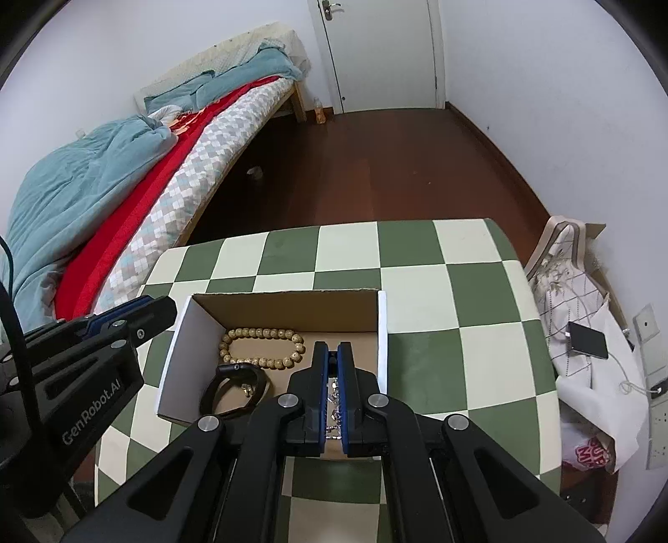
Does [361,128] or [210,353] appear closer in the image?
[210,353]

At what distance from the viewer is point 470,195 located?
0.995 m

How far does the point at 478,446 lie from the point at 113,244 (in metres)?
0.620

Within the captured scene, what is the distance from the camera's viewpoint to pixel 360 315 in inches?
8.76

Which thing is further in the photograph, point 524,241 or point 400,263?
point 524,241

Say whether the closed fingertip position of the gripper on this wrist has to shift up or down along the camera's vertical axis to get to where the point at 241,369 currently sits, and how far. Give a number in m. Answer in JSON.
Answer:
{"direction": "down", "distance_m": 0.041}

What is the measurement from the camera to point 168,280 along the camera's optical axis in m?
0.354

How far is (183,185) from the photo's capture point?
1.798 ft

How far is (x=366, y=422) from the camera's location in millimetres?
69

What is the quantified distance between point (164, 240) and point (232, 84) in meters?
1.455

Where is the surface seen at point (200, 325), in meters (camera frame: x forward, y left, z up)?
(0.232, 0.133, -0.041)

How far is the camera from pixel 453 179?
3.539ft

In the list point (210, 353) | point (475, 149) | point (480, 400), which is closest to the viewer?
point (480, 400)

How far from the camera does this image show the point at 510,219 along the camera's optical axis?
0.885 m

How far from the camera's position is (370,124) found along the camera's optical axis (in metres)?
1.583

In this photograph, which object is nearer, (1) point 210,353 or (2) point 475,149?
(1) point 210,353

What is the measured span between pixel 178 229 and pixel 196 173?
0.653 ft

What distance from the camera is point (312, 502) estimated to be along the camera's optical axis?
0.163m

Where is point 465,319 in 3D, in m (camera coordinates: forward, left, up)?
(0.236, -0.134, -0.036)

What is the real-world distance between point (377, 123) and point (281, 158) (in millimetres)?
747

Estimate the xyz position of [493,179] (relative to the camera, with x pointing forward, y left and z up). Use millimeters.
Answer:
(1047, -819, 532)

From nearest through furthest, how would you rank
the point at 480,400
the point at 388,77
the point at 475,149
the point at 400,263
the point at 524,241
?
the point at 480,400
the point at 400,263
the point at 524,241
the point at 475,149
the point at 388,77

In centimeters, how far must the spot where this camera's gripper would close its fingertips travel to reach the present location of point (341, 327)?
11.4

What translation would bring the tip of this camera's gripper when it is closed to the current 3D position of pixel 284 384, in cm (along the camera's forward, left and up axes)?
(10.2, 4.7, -5.9)

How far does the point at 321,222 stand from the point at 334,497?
973 millimetres

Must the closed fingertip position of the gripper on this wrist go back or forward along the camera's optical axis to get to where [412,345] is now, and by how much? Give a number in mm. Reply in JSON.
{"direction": "forward", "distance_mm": 104}

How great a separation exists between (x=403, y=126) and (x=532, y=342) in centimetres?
175.2
